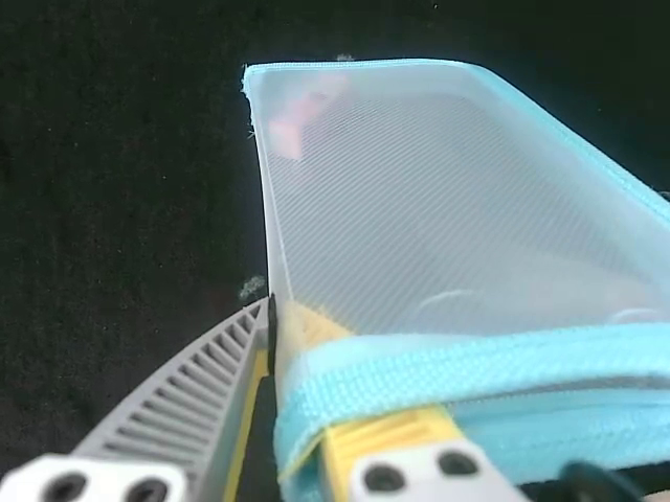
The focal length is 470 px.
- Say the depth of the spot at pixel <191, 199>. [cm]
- ~29 centimetres
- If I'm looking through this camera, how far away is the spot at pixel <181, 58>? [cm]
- ~30 centimetres
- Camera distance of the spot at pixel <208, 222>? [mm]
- ~293 millimetres
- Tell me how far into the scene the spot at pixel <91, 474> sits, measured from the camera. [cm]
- ~7 centimetres
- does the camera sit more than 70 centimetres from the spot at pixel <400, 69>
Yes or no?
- no
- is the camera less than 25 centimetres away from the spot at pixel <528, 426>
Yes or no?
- yes
